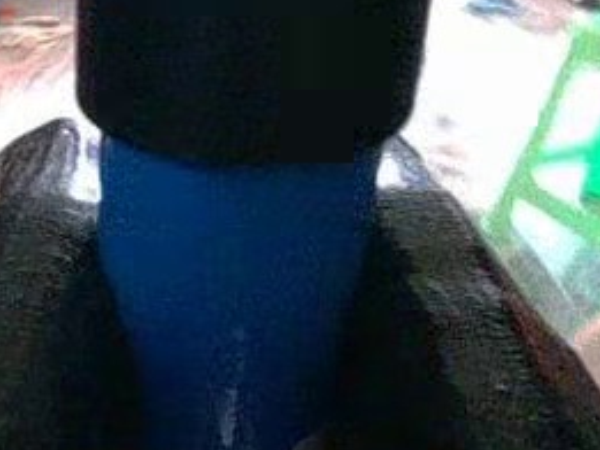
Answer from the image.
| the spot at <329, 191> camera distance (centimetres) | 6 |
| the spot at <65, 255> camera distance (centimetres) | 7 |
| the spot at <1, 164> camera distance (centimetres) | 9 |
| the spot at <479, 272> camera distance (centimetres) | 7 |
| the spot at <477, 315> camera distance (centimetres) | 7 |
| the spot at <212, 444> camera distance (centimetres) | 7 |
